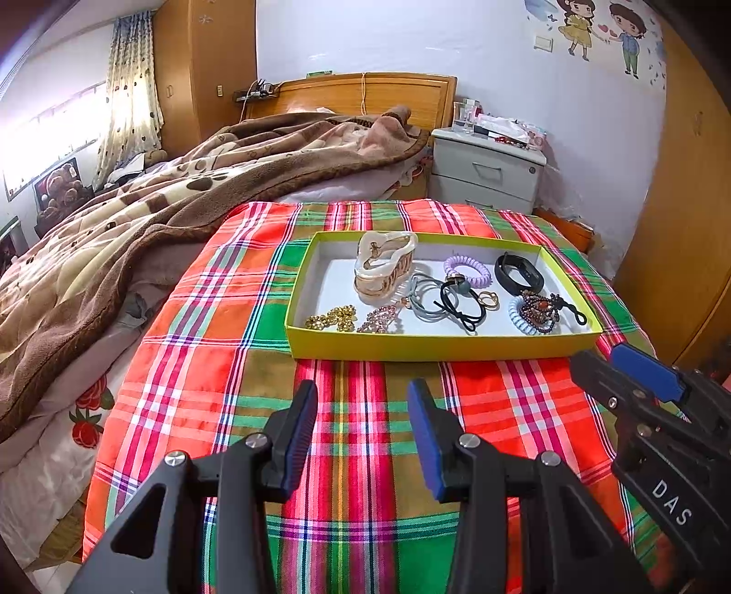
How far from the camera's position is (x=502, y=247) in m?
0.299

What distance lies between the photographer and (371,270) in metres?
0.238

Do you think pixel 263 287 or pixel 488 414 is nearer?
pixel 488 414

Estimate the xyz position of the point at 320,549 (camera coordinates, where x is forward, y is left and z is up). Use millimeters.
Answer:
(114, 23, -130)

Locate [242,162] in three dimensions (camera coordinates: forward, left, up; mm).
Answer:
(842, 428, 546)

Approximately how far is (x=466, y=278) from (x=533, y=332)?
8.8 centimetres

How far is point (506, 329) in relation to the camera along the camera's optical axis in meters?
0.232

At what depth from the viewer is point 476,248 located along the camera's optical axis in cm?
30.2

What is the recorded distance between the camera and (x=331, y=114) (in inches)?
44.56

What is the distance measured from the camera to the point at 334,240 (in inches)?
11.91

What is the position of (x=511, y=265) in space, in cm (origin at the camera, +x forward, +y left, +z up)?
(30.6, -18.3, 6.0)

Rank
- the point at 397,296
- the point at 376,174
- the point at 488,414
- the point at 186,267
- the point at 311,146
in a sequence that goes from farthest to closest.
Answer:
the point at 311,146 > the point at 376,174 > the point at 186,267 > the point at 397,296 > the point at 488,414

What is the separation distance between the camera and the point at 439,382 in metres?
0.198

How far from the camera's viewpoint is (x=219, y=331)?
23.1 cm

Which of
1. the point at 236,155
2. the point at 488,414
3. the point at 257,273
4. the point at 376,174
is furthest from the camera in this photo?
the point at 236,155

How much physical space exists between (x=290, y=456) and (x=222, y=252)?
316mm

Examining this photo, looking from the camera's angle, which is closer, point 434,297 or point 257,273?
point 434,297

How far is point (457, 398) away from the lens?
0.188 m

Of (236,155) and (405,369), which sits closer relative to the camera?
(405,369)

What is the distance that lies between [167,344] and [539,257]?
0.422 m

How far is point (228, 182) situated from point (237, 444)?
564mm

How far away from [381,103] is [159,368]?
57.73 inches

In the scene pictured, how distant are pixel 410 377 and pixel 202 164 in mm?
1080
